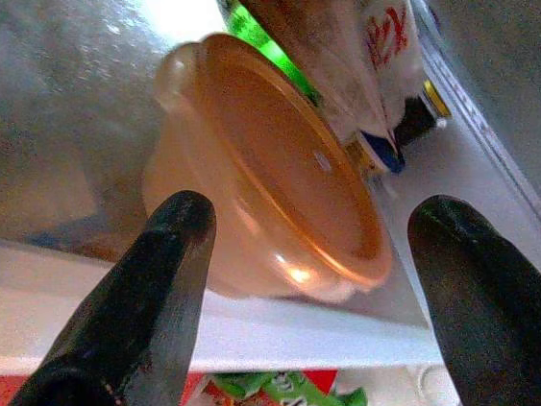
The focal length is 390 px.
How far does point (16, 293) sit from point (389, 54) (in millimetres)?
332

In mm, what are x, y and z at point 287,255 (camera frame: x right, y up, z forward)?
(7, -20, 148)

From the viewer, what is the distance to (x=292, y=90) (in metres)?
0.237

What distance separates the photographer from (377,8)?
0.298 m

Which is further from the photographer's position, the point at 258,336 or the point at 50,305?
the point at 258,336

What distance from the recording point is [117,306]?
0.063 meters

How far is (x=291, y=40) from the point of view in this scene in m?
0.275

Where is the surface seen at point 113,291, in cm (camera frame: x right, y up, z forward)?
(-2.6, -1.5, 6.6)

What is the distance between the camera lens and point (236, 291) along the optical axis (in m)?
0.173

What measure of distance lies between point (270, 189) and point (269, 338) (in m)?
0.074

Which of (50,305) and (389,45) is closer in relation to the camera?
(50,305)

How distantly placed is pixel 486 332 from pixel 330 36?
0.246 m

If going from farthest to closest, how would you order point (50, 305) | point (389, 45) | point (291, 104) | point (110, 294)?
point (389, 45) > point (291, 104) > point (50, 305) > point (110, 294)

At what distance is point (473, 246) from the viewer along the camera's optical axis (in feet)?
0.243

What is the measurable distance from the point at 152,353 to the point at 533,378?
2.26 inches

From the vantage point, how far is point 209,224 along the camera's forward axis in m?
0.096

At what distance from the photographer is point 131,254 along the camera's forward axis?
0.074 m
